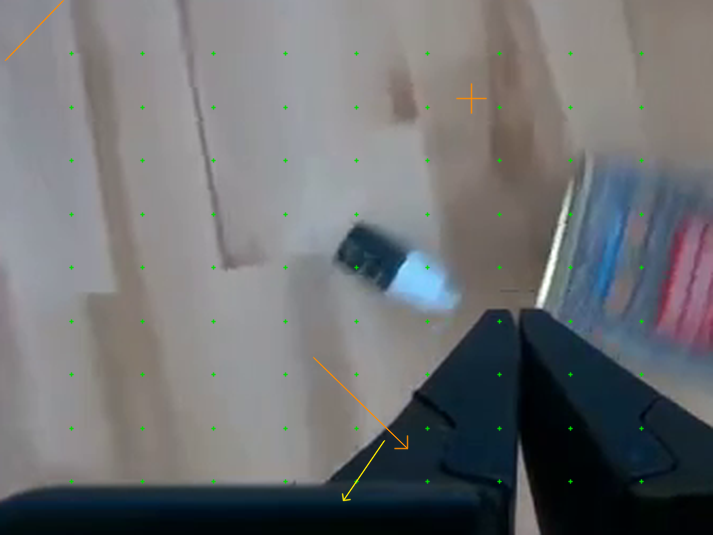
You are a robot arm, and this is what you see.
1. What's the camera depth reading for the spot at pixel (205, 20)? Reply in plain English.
The camera depth at the spot at pixel (205, 20) is 28.6 centimetres.
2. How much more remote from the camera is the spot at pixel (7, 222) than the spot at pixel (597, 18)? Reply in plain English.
Compared with the spot at pixel (597, 18), the spot at pixel (7, 222) is farther from the lens by 4.4 centimetres.
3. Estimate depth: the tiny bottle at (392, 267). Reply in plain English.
From where the picture was taken, the tiny bottle at (392, 267) is about 25.8 centimetres away.
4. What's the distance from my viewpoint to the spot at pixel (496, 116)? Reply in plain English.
The distance from the camera to the spot at pixel (496, 116) is 26.6 centimetres.
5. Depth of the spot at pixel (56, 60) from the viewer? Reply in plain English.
In this image, the depth of the spot at pixel (56, 60) is roughly 29.8 centimetres.
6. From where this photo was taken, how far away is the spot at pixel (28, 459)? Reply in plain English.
The camera is separated from the spot at pixel (28, 459) by 30.2 centimetres.
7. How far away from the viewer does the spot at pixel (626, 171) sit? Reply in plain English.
Along the camera's viewing axis, the spot at pixel (626, 171) is 21.7 centimetres out.
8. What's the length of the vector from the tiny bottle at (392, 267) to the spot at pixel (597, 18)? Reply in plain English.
Measured in 3D, the distance from the tiny bottle at (392, 267) to the spot at pixel (597, 18) is 12.7 centimetres.
